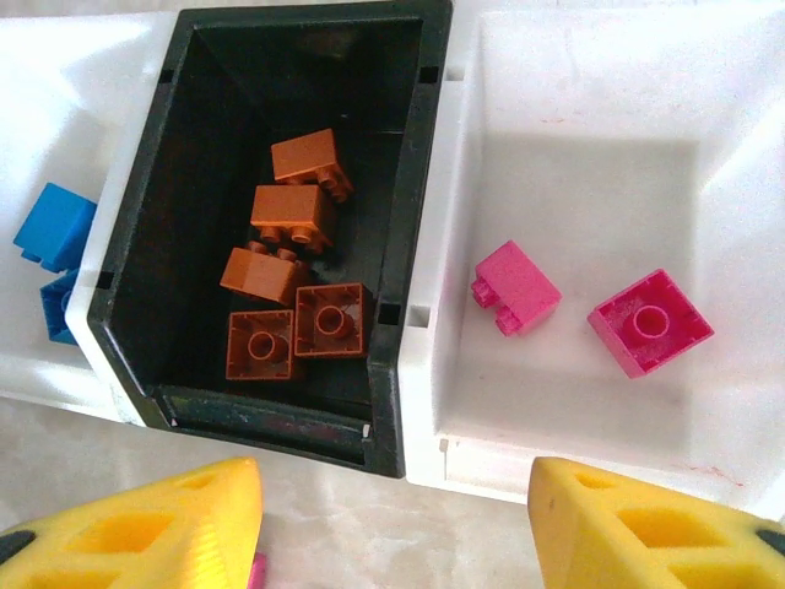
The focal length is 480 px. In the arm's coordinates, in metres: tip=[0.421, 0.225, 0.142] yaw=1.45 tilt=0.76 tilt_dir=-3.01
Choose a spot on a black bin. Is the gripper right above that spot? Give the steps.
Black bin: pixel (417, 209)
Where the gripper would land: (449, 462)
Offset right in the picture ≈ -0.004 m
Offset up in the picture ≈ 0.082 m
Picture right, in the arm's axes = (cos(yaw), sin(yaw)) = (cos(1.45), sin(1.45)) = (0.121, 0.993)
Picture up, in the arm's axes = (-sin(yaw), cos(yaw)) = (-0.993, 0.121)
Move = offset right * picture right + offset up * picture up = -0.004 * (0.121, 0.993) + 0.082 * (-0.993, 0.121) = (-0.082, 0.006) m
Goal = tip + move = (0.421, 0.225) + (-0.082, 0.006) = (0.339, 0.231) m
Length of the move = sqrt((-0.082)^2 + 0.006^2) = 0.082 m
Lined up (within 0.02 m)? 0.082 >= 0.02, so no
